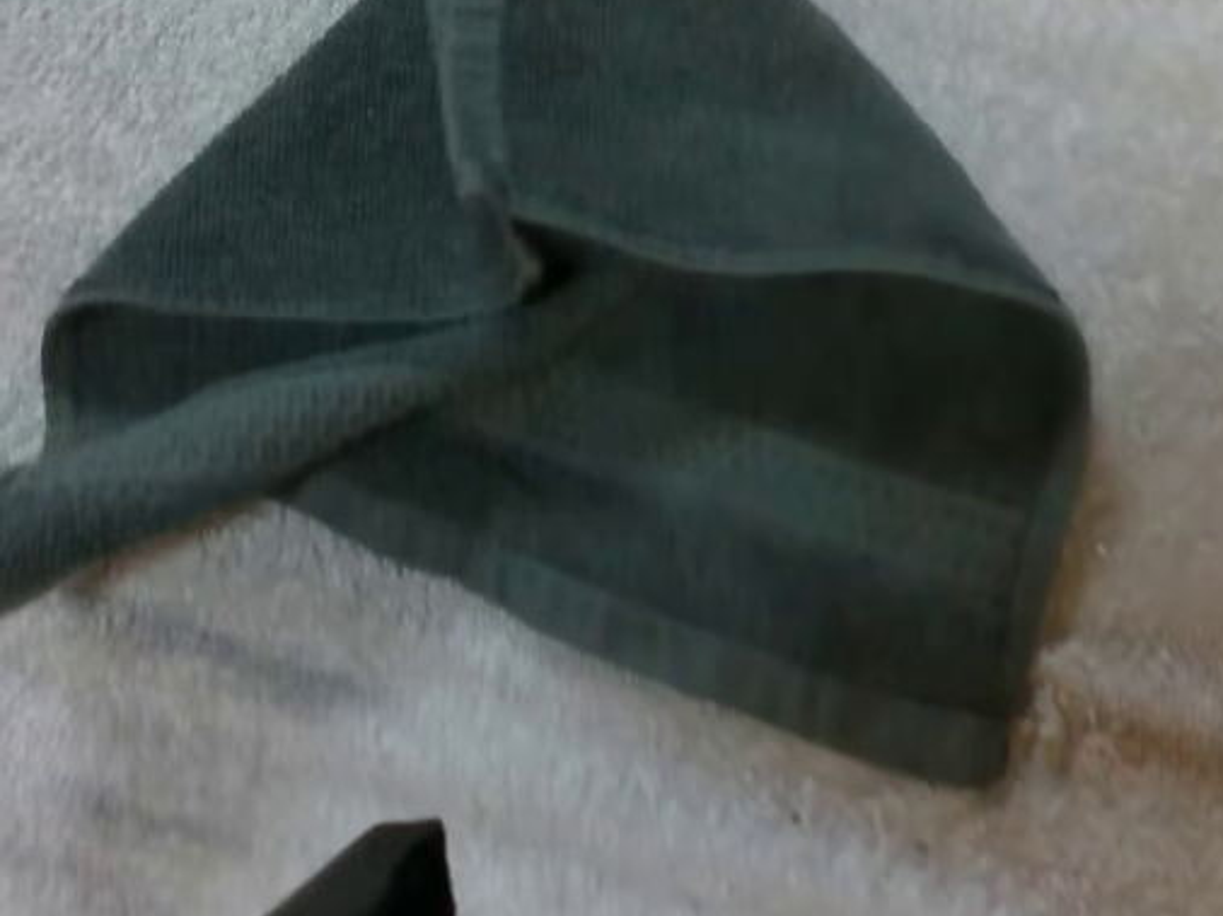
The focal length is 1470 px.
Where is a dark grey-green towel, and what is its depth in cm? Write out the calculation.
Location: (583, 286)
Endpoints: (156, 198), (1085, 370)
Apparent size = √((1085 - 156)² + (370 - 198)²) = 945 px
Physical size ≈ 25.8 cm
Distance from the camera = focal length × physical size / apparent size = 1470 × 25.8 / 945 = 40.1 cm
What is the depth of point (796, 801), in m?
0.388
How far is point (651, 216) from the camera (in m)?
0.394
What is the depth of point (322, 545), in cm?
40.0
